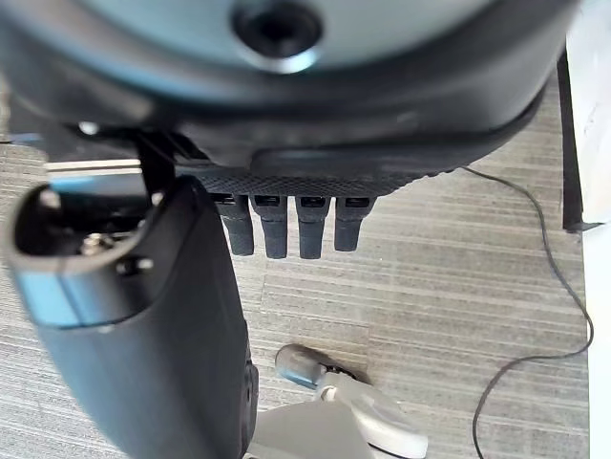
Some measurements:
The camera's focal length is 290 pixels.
From where the camera stands, is the spot at pixel (201, 151) or the spot at pixel (42, 423) closer? The spot at pixel (201, 151)
Given the spot at pixel (278, 180) and the spot at pixel (468, 316), return the one closer to the camera. The spot at pixel (278, 180)
what is distance between the spot at pixel (195, 278) and the spot at pixel (295, 281)
I need it in mm. No need to be exact. 602 mm
Which is nearer to us in this shot, the spot at pixel (538, 86) or the spot at pixel (295, 281)? The spot at pixel (538, 86)
